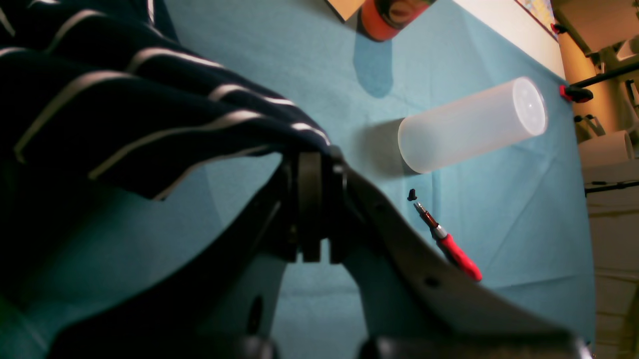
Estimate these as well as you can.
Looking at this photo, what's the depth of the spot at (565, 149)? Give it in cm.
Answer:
67.9
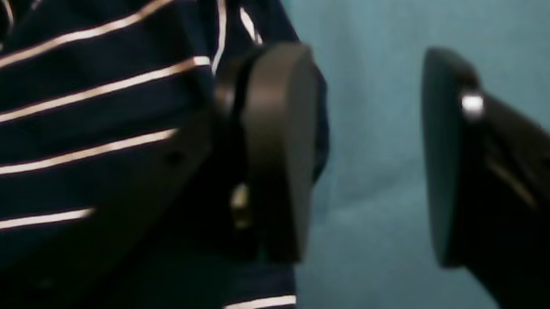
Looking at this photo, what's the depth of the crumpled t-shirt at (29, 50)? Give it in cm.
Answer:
25.2
